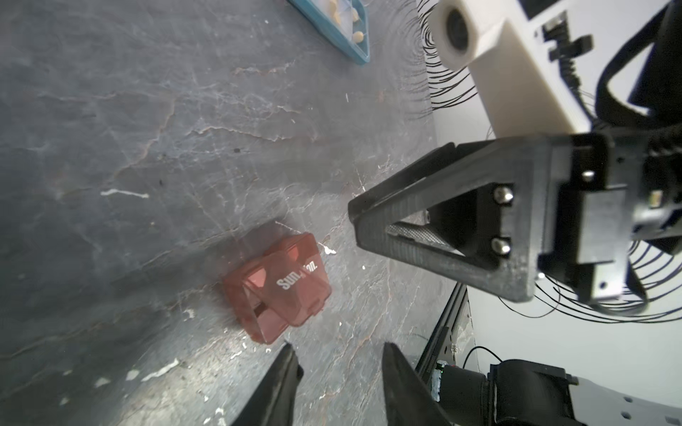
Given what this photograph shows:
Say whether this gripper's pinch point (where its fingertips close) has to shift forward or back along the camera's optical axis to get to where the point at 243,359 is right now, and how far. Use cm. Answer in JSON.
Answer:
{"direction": "forward", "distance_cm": 4.0}

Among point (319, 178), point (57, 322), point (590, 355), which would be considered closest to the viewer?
point (57, 322)

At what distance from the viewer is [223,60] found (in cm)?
14.1

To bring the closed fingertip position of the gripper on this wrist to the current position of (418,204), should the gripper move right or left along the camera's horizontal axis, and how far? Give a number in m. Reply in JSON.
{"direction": "right", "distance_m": 0.036}

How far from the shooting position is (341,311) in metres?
0.207

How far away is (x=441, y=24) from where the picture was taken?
119 mm

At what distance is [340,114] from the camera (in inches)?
9.13

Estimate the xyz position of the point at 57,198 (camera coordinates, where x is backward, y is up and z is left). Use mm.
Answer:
(-86, 6, 102)

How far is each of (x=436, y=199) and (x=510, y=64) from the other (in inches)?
2.78

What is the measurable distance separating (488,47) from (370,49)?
8.79 inches

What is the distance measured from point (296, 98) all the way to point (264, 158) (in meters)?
0.061

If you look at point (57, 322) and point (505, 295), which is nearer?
point (57, 322)

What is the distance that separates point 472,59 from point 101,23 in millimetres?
164

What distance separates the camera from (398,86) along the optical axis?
35.9 centimetres

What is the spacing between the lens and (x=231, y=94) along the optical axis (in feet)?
0.469

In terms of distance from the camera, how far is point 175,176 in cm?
11.6

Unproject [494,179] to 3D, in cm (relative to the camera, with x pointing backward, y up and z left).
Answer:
(-9.9, 1.4, -6.5)

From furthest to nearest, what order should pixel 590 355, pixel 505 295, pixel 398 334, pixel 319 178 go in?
1. pixel 590 355
2. pixel 398 334
3. pixel 319 178
4. pixel 505 295

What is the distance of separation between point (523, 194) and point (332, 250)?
0.456 ft

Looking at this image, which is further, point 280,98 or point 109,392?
point 280,98

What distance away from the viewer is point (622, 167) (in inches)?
3.38

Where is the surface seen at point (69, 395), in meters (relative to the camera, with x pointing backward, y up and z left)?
(-0.084, -0.060, 0.096)

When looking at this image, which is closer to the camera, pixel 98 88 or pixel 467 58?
pixel 98 88

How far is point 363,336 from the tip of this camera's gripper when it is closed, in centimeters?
14.8

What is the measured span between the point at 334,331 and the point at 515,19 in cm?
20.9

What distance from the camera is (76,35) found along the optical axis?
0.093m

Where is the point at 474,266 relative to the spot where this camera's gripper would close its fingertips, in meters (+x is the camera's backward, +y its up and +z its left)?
(-0.017, 0.027, -0.064)
